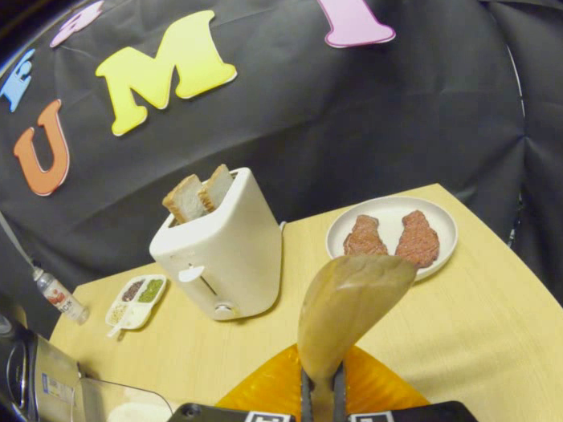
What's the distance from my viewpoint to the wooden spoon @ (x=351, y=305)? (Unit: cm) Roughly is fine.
approx. 8 centimetres
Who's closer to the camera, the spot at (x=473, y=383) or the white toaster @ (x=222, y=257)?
the spot at (x=473, y=383)
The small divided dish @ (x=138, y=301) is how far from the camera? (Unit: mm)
approx. 453 millimetres
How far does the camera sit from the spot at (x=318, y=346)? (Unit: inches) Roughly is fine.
approx. 3 inches
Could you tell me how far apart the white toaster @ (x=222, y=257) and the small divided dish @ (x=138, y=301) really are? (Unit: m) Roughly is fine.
approx. 0.33 metres
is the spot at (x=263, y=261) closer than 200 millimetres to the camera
nope
